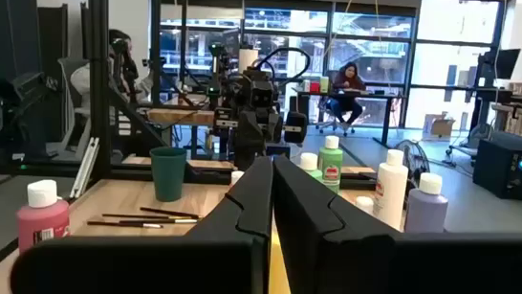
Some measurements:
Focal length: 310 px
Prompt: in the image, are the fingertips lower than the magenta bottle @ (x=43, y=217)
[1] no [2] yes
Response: 1

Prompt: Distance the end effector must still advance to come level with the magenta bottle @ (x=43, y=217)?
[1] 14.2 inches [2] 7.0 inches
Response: 2

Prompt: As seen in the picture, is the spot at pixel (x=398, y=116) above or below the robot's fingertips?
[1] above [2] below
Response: 1

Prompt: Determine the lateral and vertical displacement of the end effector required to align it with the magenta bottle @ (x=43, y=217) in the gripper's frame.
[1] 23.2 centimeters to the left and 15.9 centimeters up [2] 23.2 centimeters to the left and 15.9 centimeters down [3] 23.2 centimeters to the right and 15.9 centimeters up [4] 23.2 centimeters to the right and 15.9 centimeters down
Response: 2

